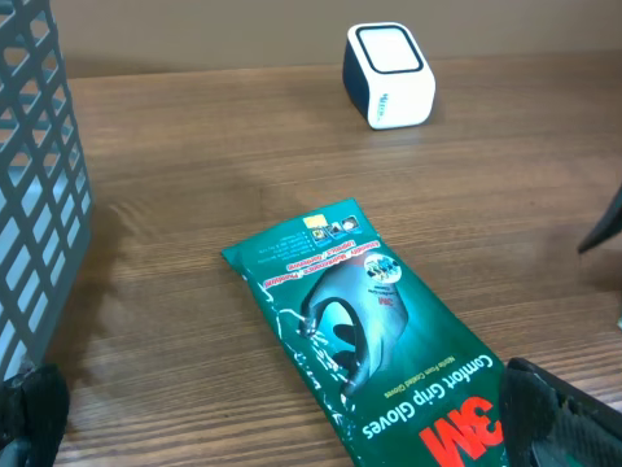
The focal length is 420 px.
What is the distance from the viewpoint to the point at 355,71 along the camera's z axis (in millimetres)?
534

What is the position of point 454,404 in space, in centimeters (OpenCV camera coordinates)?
(9.4, 11.2, 28.1)

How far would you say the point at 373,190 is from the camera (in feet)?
1.49

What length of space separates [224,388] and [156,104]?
0.40m

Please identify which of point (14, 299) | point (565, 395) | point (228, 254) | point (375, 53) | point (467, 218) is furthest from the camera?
point (375, 53)

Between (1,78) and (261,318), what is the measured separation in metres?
0.23

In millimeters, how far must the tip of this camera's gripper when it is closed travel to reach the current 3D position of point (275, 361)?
220

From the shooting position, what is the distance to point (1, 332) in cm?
21.1

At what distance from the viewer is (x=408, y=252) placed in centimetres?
39.4

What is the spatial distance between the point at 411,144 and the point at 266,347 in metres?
0.32

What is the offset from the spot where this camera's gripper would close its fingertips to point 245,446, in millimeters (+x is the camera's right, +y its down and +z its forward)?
(-35, 101, 168)

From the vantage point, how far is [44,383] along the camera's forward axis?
8.1cm

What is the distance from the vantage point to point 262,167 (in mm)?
463

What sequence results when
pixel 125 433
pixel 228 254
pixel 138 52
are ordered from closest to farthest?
pixel 125 433, pixel 228 254, pixel 138 52

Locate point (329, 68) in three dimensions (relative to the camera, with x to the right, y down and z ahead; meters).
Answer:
(0.028, -0.254, 0.649)

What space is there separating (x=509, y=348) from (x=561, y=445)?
28.5cm

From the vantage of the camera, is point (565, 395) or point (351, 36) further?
point (351, 36)

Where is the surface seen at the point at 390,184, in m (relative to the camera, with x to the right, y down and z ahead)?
(0.085, -0.053, 0.462)

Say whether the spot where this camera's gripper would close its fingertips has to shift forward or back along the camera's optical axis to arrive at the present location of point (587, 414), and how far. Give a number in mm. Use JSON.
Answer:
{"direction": "back", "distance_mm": 22}

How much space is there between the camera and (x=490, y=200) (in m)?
0.46

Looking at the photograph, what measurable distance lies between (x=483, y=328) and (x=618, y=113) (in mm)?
475

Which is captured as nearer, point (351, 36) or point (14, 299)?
point (14, 299)

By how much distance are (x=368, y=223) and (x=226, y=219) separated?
0.14m

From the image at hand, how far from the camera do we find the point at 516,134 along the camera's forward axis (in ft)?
1.83

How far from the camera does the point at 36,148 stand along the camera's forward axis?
23.7 centimetres

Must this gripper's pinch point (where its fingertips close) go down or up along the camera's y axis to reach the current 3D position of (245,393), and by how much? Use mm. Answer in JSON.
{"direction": "down", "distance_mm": 76}

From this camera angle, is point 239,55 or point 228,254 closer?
point 228,254
